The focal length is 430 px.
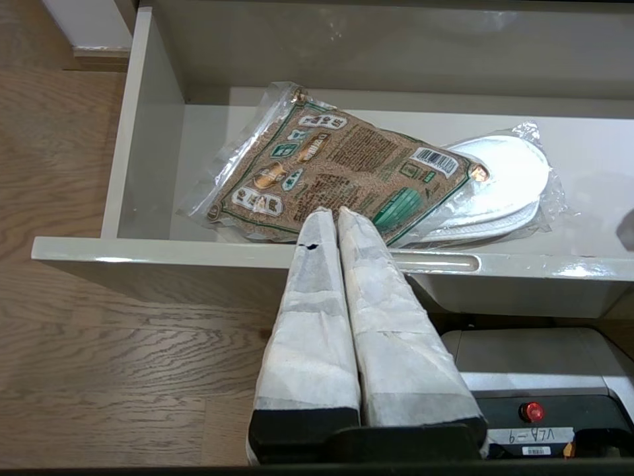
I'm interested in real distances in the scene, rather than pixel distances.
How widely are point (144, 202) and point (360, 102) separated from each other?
0.333m

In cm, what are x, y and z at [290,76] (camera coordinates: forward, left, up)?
(59.4, 3.6, 22.1)

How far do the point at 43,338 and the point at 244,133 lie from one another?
68.8cm

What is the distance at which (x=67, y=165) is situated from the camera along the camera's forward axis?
1.030 metres

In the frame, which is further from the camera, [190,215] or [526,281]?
[190,215]

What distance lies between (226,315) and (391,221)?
581 mm

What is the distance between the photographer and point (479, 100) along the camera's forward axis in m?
0.626

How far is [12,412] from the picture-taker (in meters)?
0.866

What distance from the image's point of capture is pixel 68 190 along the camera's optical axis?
1.011 metres

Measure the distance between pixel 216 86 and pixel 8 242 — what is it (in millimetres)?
711

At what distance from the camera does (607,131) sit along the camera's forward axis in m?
0.621

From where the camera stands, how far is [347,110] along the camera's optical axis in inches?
24.28

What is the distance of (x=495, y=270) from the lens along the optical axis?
0.330 metres

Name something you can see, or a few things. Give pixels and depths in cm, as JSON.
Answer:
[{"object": "packet", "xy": [337, 164], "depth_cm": 51.3}]

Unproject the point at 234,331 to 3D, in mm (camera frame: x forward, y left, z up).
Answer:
(923, 179, -202)

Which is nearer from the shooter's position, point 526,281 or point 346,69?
point 526,281

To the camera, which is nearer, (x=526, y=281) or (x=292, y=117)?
(x=526, y=281)

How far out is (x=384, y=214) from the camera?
17.76 inches
